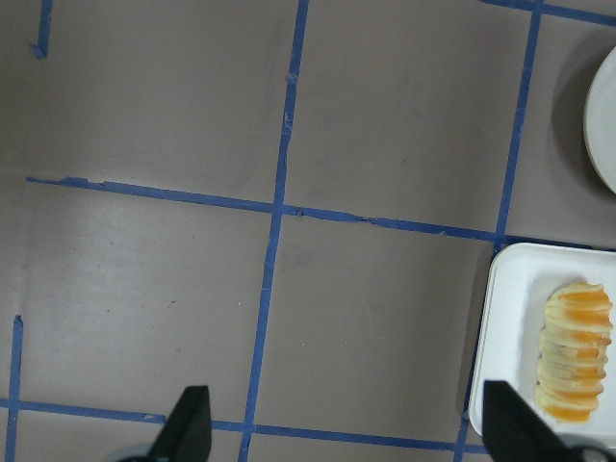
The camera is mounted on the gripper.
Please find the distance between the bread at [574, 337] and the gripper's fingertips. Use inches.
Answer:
15.5
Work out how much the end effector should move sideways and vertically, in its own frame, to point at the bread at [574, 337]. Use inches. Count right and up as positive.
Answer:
(10.1, -3.2)
